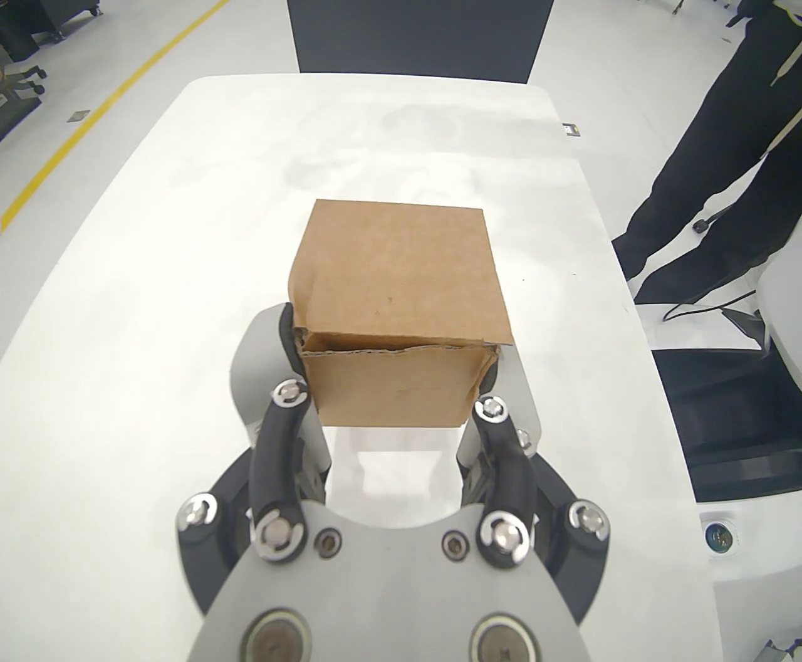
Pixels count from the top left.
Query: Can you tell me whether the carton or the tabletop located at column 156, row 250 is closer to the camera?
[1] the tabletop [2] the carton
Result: [2]
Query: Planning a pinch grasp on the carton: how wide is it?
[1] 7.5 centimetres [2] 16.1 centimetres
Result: [1]
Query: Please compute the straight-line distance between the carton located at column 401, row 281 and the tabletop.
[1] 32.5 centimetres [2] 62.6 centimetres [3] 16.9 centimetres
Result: [1]
